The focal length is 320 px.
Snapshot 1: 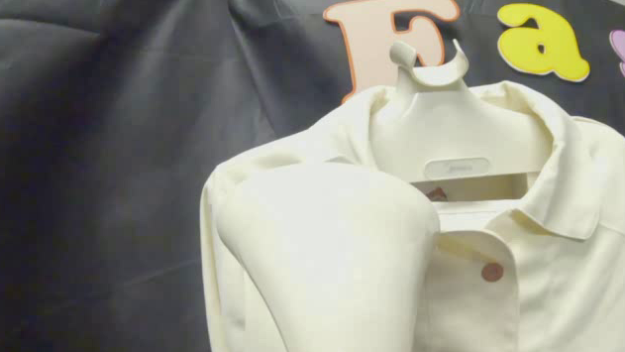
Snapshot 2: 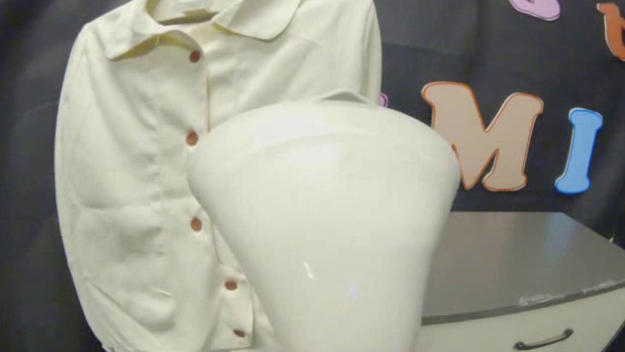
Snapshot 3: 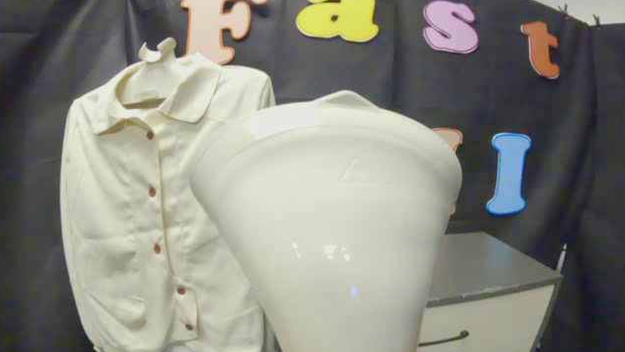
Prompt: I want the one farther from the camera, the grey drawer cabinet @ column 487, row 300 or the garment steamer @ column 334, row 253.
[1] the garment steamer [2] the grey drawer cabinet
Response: [2]

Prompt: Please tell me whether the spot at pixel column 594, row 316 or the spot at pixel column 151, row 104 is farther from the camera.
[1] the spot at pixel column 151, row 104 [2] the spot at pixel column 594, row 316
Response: [2]

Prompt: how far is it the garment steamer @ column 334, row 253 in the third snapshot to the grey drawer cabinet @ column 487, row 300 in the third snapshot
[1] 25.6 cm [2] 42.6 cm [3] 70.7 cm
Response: [2]

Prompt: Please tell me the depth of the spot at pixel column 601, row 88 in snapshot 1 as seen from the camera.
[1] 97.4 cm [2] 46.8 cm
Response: [2]

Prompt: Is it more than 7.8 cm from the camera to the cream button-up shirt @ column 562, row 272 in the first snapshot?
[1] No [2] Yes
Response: [2]

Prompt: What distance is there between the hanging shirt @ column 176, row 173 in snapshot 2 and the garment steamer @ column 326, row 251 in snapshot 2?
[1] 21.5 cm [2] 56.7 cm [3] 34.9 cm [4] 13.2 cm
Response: [1]

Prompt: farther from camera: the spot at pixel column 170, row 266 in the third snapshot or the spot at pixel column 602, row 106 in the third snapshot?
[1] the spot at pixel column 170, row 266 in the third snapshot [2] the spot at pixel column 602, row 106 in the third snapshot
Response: [2]

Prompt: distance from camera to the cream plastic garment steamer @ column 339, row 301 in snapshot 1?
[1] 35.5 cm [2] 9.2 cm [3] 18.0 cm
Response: [2]

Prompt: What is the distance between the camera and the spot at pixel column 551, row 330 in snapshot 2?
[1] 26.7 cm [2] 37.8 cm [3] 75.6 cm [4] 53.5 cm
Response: [1]

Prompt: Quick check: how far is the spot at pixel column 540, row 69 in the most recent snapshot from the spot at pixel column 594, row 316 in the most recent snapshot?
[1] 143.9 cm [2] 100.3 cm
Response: [2]

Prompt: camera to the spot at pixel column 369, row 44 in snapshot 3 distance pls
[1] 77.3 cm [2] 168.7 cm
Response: [1]

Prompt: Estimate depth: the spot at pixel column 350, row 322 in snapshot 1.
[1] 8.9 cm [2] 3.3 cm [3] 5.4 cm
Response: [1]

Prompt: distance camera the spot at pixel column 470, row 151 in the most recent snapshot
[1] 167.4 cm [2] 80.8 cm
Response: [2]

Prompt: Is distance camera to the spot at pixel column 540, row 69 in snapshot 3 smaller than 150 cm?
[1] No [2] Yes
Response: [2]

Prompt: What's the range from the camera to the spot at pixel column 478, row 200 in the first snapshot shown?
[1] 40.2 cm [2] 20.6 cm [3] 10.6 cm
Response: [2]

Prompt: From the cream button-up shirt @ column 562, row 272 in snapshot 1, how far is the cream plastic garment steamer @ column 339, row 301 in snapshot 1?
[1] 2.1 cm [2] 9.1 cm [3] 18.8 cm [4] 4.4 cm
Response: [3]

